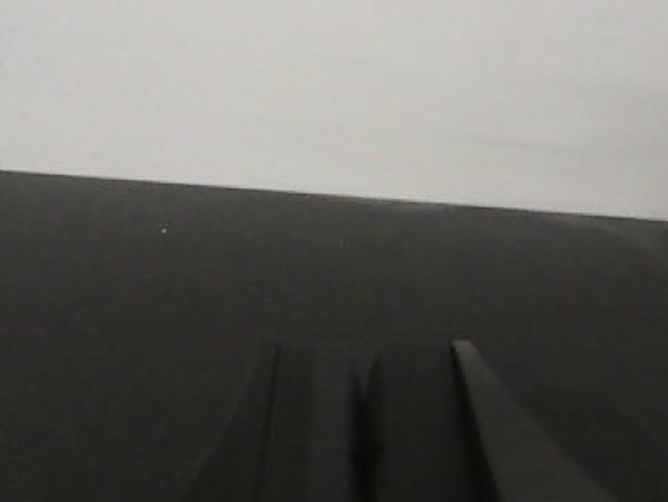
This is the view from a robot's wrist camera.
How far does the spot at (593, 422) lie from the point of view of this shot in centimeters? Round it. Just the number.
54
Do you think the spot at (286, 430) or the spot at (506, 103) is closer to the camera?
spot at (286, 430)
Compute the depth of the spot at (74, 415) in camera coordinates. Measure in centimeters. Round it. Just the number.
50
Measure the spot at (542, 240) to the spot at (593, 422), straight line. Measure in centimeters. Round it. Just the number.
29
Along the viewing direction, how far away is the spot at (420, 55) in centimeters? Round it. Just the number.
81
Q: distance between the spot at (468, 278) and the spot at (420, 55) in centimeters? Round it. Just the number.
24
